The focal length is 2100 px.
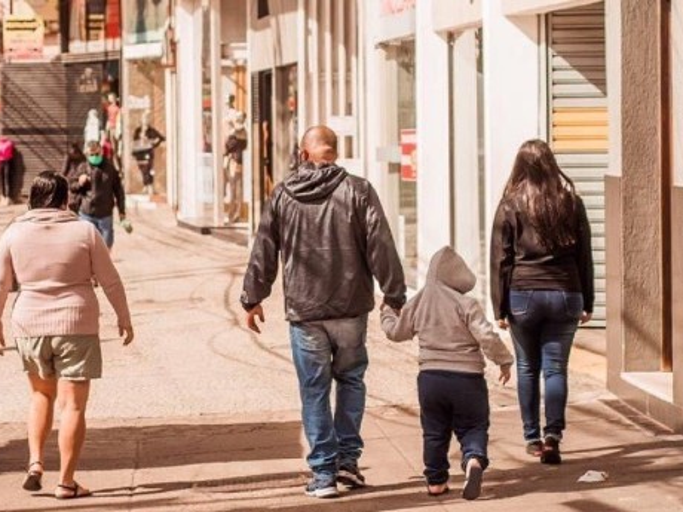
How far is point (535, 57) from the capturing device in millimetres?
16891

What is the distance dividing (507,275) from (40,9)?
48.1 metres

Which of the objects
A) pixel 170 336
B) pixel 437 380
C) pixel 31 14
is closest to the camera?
pixel 437 380

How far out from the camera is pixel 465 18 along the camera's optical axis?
18219mm

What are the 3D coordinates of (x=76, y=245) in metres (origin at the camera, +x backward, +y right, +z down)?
(-10.35, -1.31, -0.05)

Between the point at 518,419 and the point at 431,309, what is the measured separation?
10.2 feet

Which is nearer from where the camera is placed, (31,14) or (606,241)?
(606,241)

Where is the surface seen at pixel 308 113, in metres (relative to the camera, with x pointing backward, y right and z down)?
(-26.53, -0.42, -1.80)

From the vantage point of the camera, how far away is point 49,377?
10.4m

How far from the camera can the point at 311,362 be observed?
10180mm

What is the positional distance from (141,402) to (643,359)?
11.2 ft

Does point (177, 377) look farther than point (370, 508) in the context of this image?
Yes

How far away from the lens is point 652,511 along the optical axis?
31.6ft

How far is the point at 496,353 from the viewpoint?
968 centimetres

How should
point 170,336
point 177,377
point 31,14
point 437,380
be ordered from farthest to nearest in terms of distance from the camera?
1. point 31,14
2. point 170,336
3. point 177,377
4. point 437,380

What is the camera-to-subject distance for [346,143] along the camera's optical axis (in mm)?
23984

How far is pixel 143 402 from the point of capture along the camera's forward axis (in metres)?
14.2

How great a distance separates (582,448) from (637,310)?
5.88 feet

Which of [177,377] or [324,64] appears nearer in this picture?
[177,377]

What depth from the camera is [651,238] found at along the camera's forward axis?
13.1 metres

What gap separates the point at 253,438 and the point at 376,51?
10161 millimetres

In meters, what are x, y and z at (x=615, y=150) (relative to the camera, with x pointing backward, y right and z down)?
(-13.40, 1.75, -0.67)

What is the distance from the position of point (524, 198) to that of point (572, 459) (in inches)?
56.4
